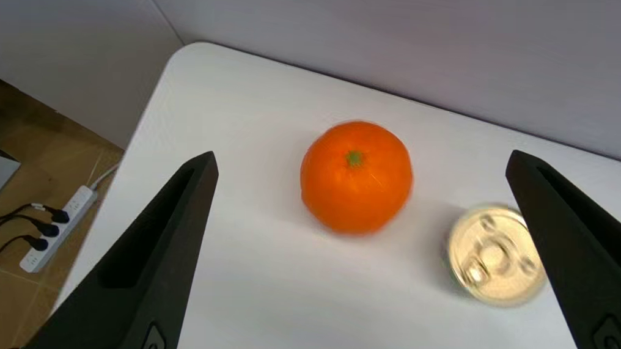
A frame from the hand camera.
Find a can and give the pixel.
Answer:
(496,256)
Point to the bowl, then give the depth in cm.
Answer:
I can't answer that: there isn't a bowl in the photo.
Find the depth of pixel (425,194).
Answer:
From the look of it, pixel (425,194) is 30.2 cm from the camera.
